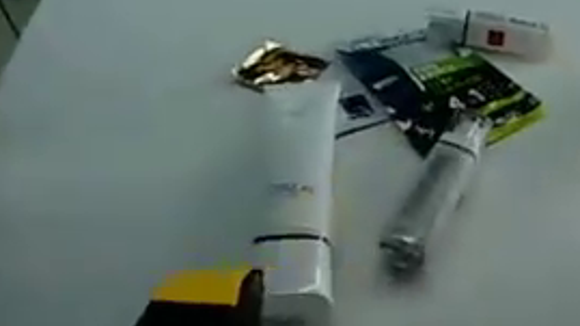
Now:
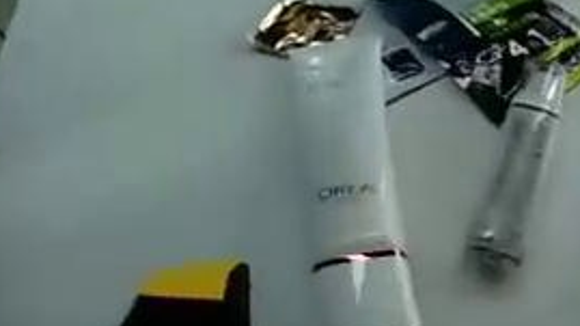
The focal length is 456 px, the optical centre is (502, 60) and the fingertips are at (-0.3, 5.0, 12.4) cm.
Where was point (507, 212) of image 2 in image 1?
[418, 224]
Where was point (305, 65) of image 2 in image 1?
[274, 99]
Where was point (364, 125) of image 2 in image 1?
[314, 150]
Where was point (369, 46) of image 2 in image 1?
[330, 89]
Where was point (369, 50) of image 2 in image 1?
[330, 92]
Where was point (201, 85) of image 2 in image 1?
[187, 105]
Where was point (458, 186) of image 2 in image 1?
[385, 205]
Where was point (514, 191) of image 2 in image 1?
[427, 208]
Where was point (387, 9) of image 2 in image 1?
[351, 62]
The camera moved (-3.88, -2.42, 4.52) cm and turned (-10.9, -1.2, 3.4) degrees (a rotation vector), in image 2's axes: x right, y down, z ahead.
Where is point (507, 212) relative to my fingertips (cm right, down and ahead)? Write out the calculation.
Same point in image 1: (418, 224)
Lens distortion: small
Without the rotation = (418, 224) rotated by (10.9, 1.2, -3.4) degrees = (439, 135)
Shift in y = 135 - 212 = -77 px
Pixels from centre = 135 - 60 = 75 px
Depth = (focal length × move down - pixels from centre × move ahead) / shift = (456 × (-2.42) - 75 × 4.52) / (-77) = (-1103.52 - 339) / (-77) = -1442.52 / (-77) = 18.7 cm
Right of the camera ≈ 0.2 cm
Down from the camera ≈ 6.5 cm
From the fingertips = (right, down, depth) - fingertips = (0.2, 6.5, 18.7) - (-0.3, 5.0, 12.4) = (0.5, 1.5, 6.3) cm
Between the fingers? no
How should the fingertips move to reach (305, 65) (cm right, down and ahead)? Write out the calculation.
Same point in image 1: (274, 99)
Lens distortion: too large to triangulate
Depth ≈ 26.4 cm
Right of the camera ≈ -12.2 cm
Down from the camera ≈ 0.3 cm
From the fingertips = (right, down, depth) - fingertips = (-12.2, 0.3, 26.4) - (-0.3, 5.0, 12.4) = (-11.9, -4.7, 14.0) cm
Between the fingers? no
